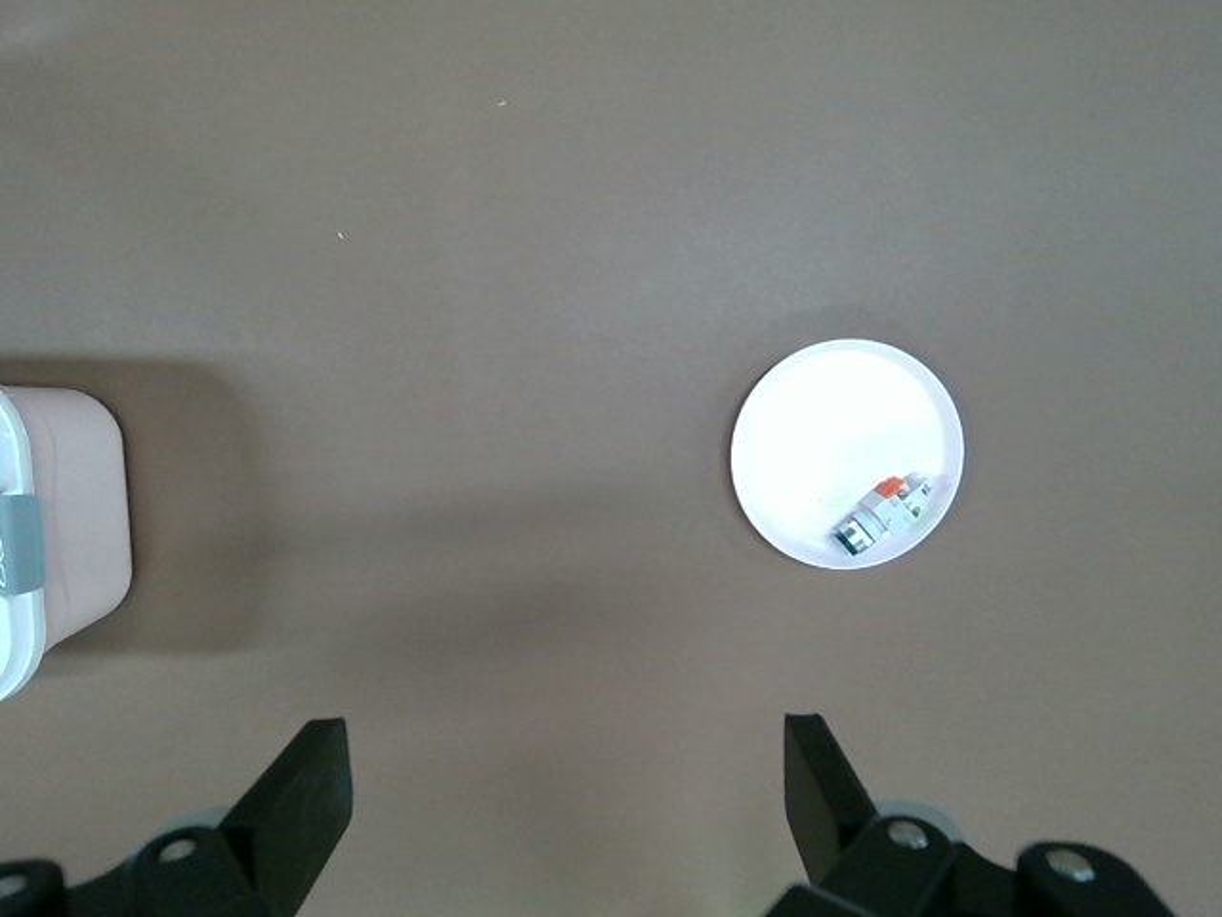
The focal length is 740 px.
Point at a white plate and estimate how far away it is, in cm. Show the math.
Location: (846, 415)
Endpoints: (732, 454), (963, 454)
Span in the image = 963 - 732 = 231 px
Actual span: about 18.4 cm
Distance = focal length * actual span / span in the image = 740 * 18.4 / 231 = 58.9 cm
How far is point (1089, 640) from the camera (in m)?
0.615
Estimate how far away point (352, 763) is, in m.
0.649
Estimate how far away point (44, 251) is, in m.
0.608
